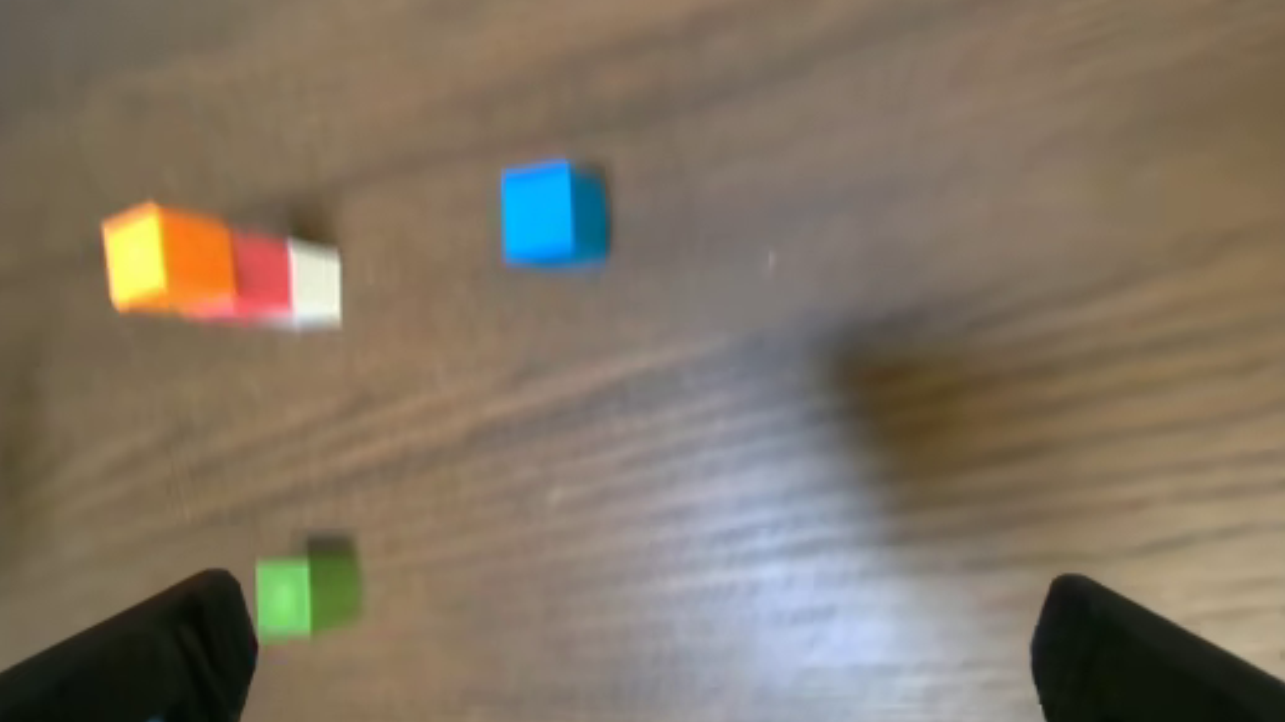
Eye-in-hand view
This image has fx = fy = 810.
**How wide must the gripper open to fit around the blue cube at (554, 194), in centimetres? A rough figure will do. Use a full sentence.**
The width of the blue cube at (554, 194) is 3 cm.

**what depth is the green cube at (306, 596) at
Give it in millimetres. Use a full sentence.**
Along the camera's viewing axis, the green cube at (306, 596) is 296 mm out.

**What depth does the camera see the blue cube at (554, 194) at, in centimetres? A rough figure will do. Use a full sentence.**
From where the picture was taken, the blue cube at (554, 194) is about 27 cm away.

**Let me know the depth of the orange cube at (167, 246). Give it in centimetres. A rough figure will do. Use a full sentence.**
From the lens, the orange cube at (167, 246) is about 26 cm away.

